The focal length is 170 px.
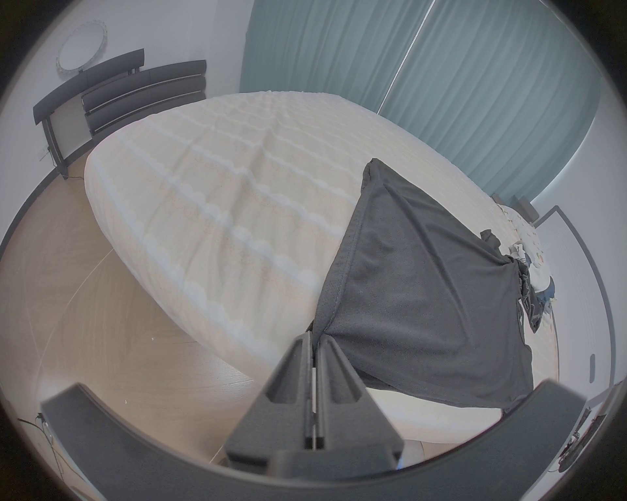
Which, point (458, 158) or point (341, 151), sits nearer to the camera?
point (341, 151)

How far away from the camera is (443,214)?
0.34 m

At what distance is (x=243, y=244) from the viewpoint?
0.17 metres

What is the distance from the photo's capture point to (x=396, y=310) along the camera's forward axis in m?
0.16

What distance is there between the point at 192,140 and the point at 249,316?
0.33m

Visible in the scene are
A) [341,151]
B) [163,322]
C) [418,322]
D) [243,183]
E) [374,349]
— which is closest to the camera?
[374,349]

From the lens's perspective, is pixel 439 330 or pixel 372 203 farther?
pixel 372 203

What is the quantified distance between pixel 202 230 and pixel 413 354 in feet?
0.82

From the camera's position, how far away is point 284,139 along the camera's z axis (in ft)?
1.03

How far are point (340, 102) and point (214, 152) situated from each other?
3.272 feet

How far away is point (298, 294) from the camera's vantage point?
0.516 feet

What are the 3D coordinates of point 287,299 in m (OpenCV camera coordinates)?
(-0.023, 0.044, 0.152)

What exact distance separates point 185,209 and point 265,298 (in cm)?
14.1

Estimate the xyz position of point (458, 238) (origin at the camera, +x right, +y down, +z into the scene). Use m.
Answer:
(0.303, -0.026, 0.285)

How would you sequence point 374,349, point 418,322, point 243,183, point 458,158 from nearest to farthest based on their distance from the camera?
point 374,349, point 418,322, point 243,183, point 458,158

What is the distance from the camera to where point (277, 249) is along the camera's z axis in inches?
6.93

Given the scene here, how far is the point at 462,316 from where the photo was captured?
180mm

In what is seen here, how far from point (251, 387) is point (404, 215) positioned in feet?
1.96

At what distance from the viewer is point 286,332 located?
13.7 centimetres

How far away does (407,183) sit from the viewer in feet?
1.14

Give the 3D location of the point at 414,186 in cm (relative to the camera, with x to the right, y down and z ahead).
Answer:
(23.8, -15.3, 34.8)

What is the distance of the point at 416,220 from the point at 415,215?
0.043 ft
